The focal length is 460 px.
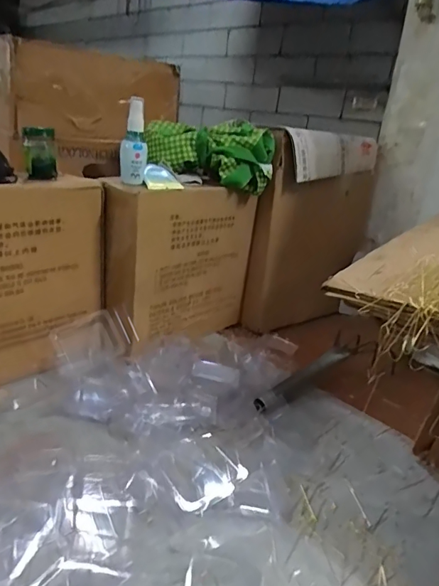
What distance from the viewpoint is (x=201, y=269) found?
0.795m

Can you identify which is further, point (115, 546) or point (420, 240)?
point (420, 240)

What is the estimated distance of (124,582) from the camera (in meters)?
0.390

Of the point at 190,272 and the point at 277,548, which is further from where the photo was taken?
the point at 190,272

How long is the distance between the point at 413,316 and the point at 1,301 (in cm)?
51.2

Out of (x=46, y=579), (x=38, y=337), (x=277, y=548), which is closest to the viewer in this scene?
(x=46, y=579)

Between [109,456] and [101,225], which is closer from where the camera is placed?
[109,456]

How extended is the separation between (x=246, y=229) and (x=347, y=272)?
31.9 cm

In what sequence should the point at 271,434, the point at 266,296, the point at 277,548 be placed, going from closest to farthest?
the point at 277,548 < the point at 271,434 < the point at 266,296

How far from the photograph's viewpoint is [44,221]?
0.619m

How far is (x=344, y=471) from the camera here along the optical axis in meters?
0.557

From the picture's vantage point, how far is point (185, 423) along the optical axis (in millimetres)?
576

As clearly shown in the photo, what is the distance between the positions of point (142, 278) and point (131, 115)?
0.773ft

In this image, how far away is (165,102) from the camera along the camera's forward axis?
3.003 ft

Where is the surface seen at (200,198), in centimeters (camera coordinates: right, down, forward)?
(-3.0, -15.0, 72.8)

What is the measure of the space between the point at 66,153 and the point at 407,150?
2.289ft

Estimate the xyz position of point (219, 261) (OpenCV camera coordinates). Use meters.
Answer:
(-0.001, -0.057, 0.826)

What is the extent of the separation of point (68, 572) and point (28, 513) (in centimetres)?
7.5

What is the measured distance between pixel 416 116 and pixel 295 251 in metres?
0.383

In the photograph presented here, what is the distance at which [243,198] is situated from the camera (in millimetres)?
799

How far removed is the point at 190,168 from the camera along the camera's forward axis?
2.649ft

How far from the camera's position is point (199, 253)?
2.554 feet

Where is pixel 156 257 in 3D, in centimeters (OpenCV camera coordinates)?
(-9.6, -5.5, 70.1)
